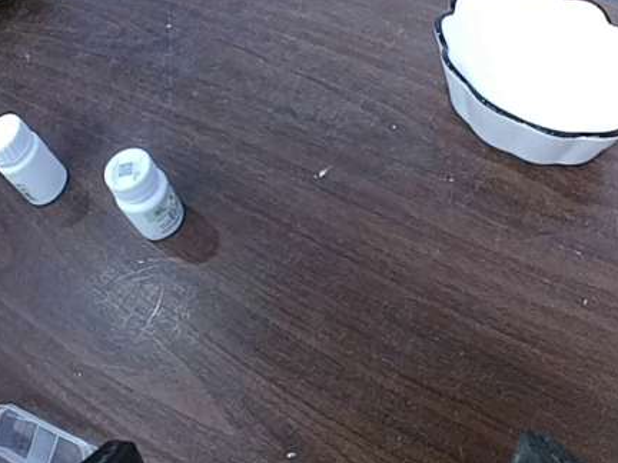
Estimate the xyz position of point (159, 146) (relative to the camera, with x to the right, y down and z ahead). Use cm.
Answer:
(-9.5, -5.4, 29.7)

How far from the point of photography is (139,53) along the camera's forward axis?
0.346 meters

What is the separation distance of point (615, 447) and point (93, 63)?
1.414 ft

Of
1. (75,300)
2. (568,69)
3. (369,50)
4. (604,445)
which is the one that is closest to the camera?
(604,445)

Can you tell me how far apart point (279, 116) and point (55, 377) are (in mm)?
204

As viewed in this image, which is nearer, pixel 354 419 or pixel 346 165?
pixel 354 419

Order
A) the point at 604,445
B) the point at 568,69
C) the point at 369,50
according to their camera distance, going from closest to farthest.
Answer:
the point at 604,445, the point at 568,69, the point at 369,50

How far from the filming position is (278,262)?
249 millimetres

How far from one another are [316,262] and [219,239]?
0.055 metres

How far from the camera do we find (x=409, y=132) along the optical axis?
0.922 feet

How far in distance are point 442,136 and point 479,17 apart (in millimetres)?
85

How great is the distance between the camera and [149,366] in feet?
0.751

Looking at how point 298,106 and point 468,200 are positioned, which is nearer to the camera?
point 468,200

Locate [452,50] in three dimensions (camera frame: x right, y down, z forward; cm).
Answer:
(8.3, -10.4, 25.8)

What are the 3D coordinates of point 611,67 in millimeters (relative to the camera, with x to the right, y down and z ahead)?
(191, -102, 253)

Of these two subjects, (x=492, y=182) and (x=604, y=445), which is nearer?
(x=604, y=445)

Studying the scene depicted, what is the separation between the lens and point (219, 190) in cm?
27.5

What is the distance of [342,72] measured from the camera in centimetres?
31.1

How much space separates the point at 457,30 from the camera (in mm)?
266

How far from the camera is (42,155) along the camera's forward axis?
0.264 meters

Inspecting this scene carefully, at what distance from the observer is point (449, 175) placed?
26.4 centimetres

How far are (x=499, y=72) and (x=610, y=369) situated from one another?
19.1 centimetres

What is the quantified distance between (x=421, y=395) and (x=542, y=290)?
8.2 cm
